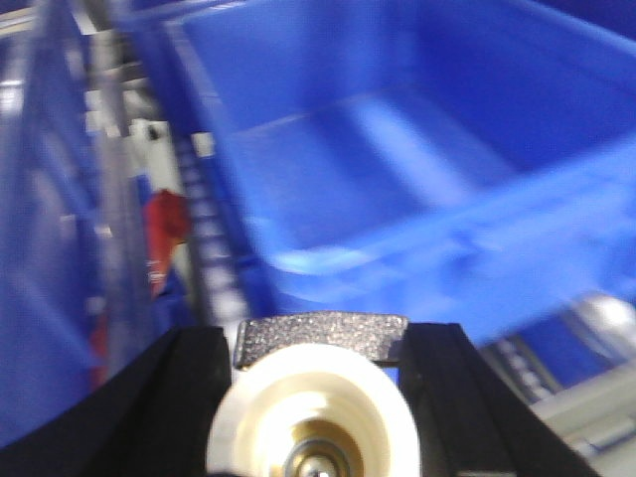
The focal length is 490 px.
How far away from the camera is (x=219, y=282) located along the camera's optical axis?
50.4 centimetres

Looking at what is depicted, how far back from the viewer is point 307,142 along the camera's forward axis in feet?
2.026

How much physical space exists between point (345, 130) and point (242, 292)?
0.865ft

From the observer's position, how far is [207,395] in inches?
3.52

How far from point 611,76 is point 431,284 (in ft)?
0.758

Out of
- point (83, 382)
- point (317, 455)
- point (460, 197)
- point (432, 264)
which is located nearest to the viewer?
point (317, 455)

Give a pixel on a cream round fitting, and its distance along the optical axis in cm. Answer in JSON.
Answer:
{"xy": [313, 422], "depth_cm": 10.2}

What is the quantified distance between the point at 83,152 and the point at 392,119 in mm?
363

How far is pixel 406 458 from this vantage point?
83 millimetres

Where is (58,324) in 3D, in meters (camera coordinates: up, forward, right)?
(-0.072, 0.332, -0.166)

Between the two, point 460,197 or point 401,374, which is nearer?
point 401,374

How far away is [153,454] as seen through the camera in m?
0.072

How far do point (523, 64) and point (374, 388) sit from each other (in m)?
0.449

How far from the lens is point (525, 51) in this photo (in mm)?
454

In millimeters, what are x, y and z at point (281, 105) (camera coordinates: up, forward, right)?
(146, 644, -32)

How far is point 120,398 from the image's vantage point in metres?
0.080

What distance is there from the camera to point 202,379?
91 millimetres

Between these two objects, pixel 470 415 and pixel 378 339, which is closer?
pixel 470 415
